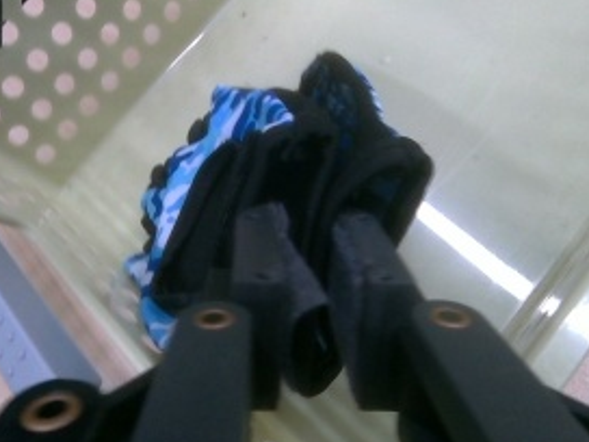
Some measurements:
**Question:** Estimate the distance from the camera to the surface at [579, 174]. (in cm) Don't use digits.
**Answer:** sixteen centimetres

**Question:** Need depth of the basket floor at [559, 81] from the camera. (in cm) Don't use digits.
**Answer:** seventeen centimetres

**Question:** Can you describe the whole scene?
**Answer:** Dark gripper fingers reach in from the bottom of the photo toward a crumpled black and blue camouflage fabric item. The item lies in a pale, shiny container with round holes in one side. A strip of light reflects off the container's surface on the right.

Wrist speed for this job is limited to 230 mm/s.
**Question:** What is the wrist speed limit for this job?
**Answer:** The wrist speed limit is 230 mm/s.

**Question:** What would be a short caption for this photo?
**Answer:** Gripper over crumpled item in a bin

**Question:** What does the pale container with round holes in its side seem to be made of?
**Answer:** Plastic

